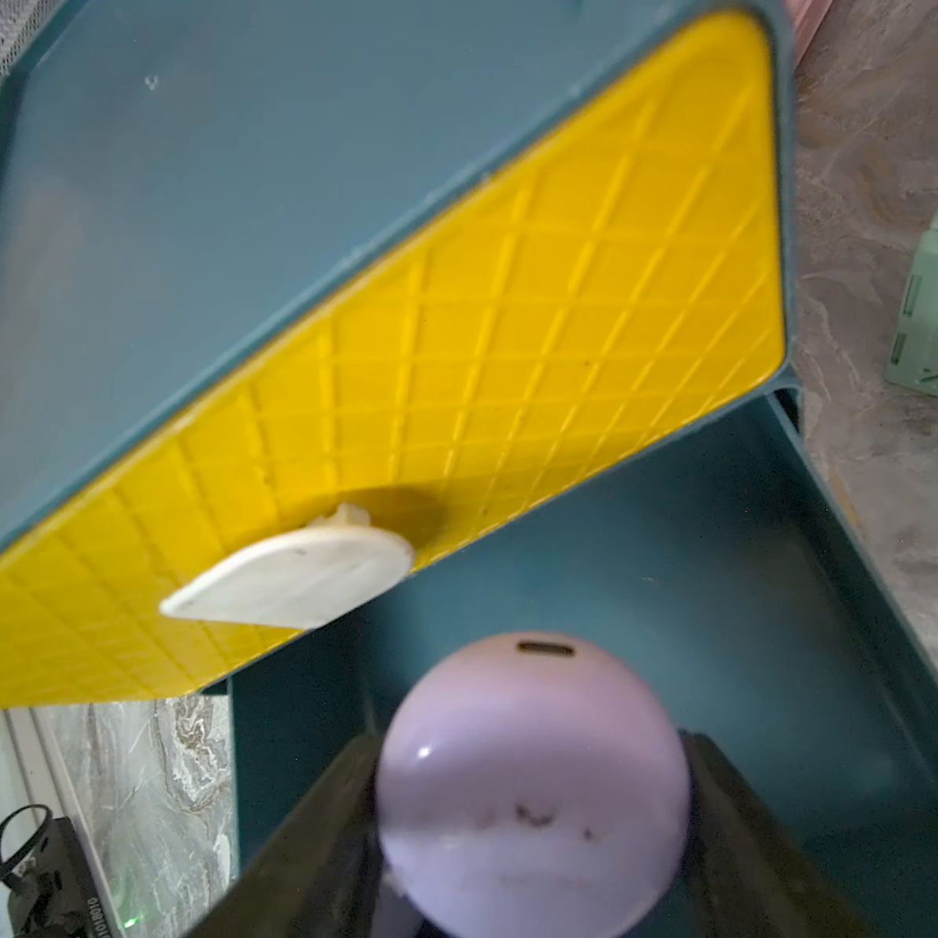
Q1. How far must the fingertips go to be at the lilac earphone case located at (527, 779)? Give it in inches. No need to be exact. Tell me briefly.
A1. Close to 1 inch.

